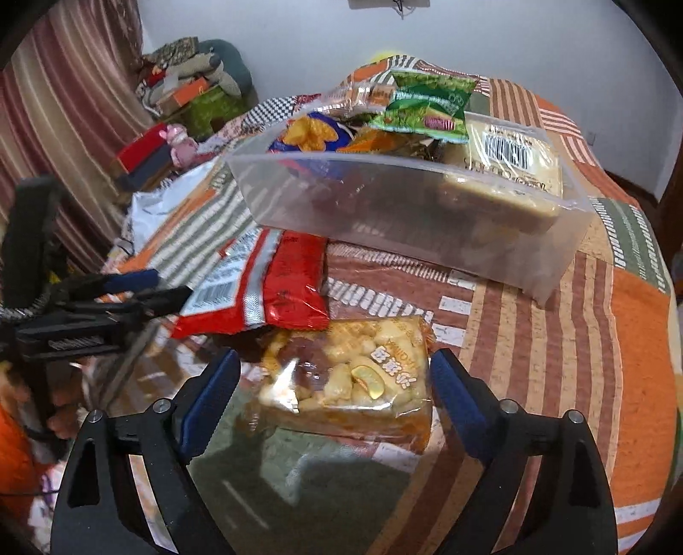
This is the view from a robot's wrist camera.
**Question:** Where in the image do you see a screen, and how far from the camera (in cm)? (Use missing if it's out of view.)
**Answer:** missing

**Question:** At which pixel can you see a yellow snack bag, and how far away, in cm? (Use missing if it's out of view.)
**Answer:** [348, 379], 9.4 cm

